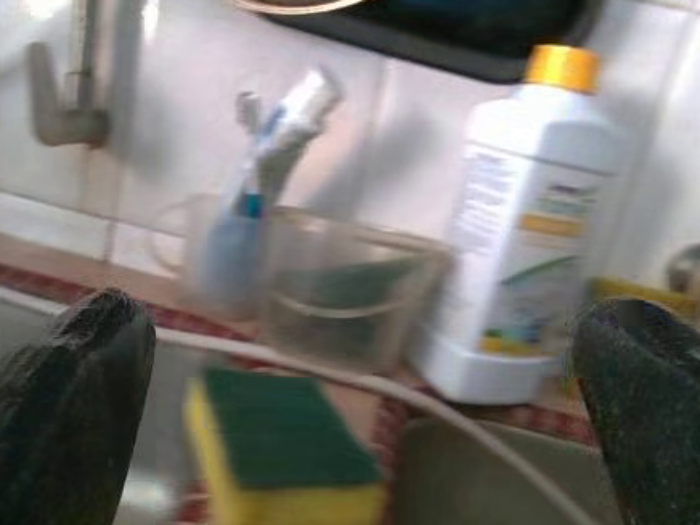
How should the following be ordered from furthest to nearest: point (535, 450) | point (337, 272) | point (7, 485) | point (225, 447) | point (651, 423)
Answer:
point (535, 450), point (337, 272), point (225, 447), point (651, 423), point (7, 485)

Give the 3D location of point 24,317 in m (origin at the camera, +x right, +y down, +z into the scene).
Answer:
(-0.233, 0.039, 0.445)

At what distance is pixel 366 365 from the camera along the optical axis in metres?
0.407

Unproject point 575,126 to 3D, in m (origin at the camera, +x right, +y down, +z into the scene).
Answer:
(0.128, -0.078, 0.382)

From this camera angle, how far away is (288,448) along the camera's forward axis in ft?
0.917

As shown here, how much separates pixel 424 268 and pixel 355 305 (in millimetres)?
50

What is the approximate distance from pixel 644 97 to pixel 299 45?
0.246 meters

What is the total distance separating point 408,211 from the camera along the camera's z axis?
0.498m

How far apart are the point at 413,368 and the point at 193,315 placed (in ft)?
0.532

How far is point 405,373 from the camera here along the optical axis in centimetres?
44.2

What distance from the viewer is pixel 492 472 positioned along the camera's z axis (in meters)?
0.418

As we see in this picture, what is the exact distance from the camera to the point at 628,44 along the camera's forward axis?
460mm

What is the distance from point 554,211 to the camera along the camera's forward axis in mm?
396

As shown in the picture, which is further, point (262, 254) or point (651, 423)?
point (262, 254)

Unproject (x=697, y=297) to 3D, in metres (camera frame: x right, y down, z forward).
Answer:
(0.234, 0.024, 0.451)

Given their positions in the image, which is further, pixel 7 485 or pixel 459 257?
pixel 459 257

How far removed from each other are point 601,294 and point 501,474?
0.150 meters

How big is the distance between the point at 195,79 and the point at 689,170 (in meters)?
0.365

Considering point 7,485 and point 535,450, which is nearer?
point 7,485

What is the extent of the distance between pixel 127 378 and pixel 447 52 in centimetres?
40.6

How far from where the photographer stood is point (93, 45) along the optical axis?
0.471 m

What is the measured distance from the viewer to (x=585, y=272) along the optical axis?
0.492m

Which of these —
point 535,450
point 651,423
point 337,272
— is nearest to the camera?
point 651,423
